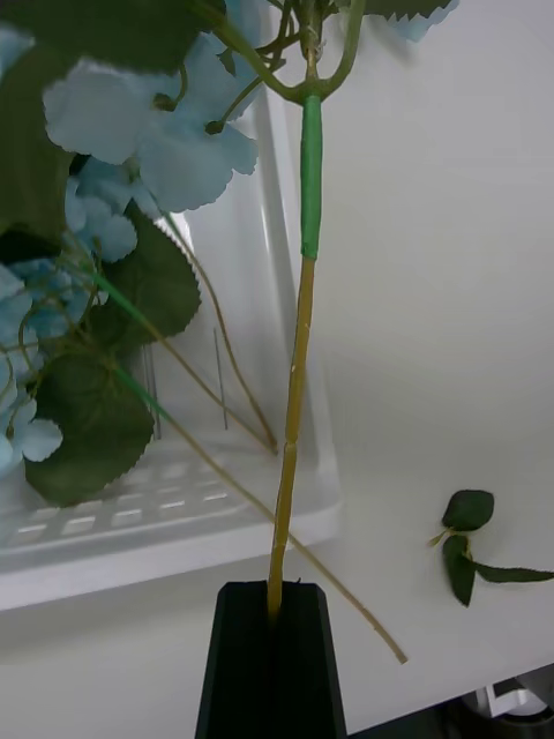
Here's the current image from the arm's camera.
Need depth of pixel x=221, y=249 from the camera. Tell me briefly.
Somewhere near 34 cm.
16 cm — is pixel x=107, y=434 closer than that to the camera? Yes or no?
No
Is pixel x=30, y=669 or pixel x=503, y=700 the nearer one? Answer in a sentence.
Pixel x=30, y=669 is nearer the lens.
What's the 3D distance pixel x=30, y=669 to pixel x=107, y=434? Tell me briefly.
approx 16 cm
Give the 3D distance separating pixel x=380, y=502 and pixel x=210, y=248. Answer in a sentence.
They're about 24 cm apart.
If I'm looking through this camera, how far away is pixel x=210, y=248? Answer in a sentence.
The camera is 34 cm from pixel x=210, y=248.
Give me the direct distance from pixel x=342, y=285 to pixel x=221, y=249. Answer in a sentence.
I get 10 cm.
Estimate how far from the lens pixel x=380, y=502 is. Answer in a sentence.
It's 36 cm away.
